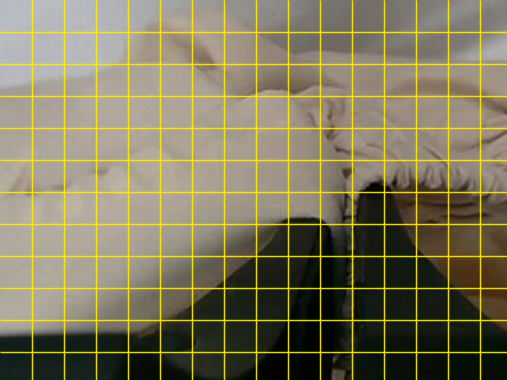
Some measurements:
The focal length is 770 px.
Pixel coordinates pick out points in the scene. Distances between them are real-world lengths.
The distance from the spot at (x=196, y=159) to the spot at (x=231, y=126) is 1.0 cm.
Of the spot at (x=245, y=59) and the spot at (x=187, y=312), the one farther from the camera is the spot at (x=245, y=59).
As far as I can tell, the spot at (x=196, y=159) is 16.9 cm from the camera.
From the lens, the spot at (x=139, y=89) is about 18.9 cm away.
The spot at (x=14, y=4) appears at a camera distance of 45.8 cm.
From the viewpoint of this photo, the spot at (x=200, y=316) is 9.0 cm away.
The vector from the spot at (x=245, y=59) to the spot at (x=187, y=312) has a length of 9.5 cm.
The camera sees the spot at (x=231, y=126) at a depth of 16.8 cm.
